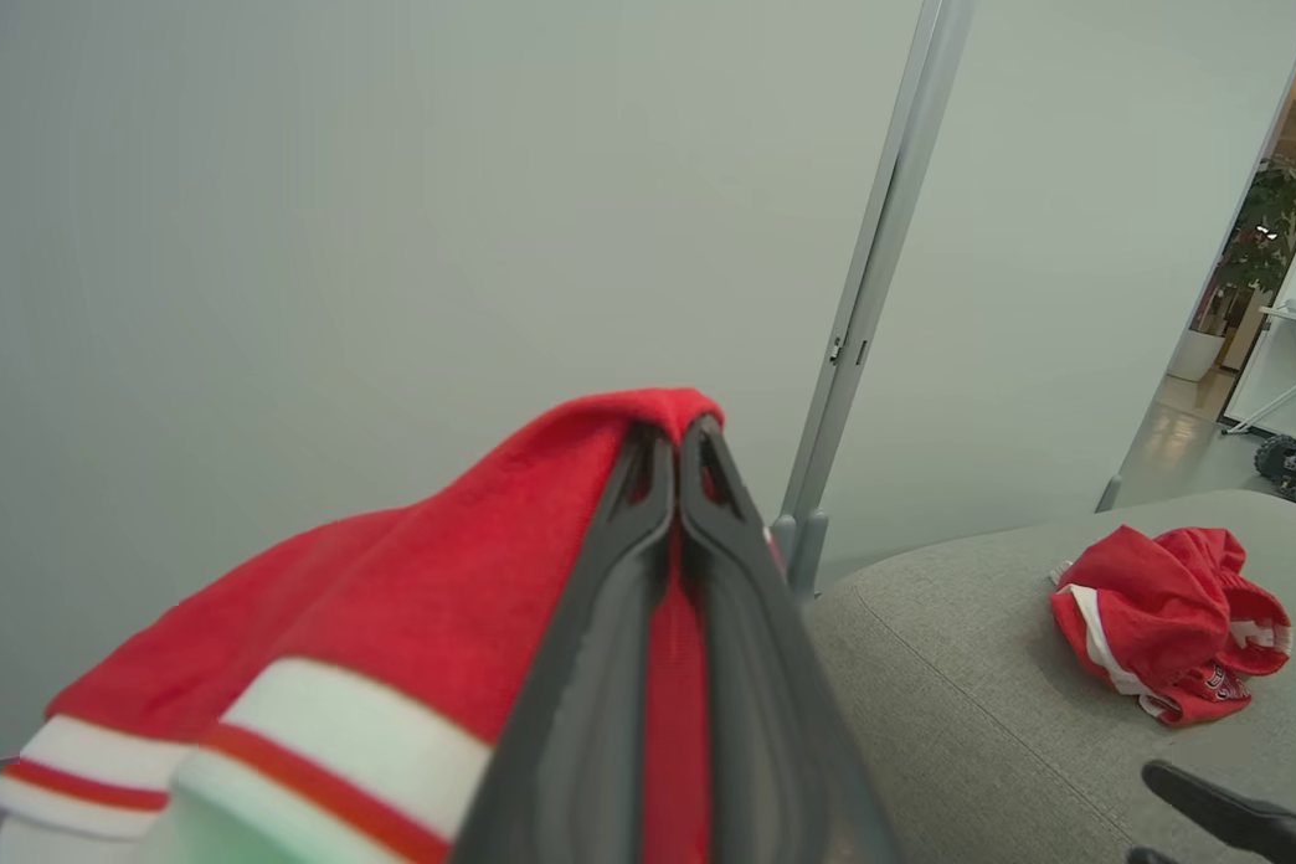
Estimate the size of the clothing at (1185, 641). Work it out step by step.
Actual size ≈ 14.9 cm
Edges: (1112, 533), (1233, 712)
Apparent size = √((1233 - 1112)² + (712 - 533)²) = 216 px
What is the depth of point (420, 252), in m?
0.50
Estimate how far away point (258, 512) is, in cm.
51.1
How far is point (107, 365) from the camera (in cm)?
42.1
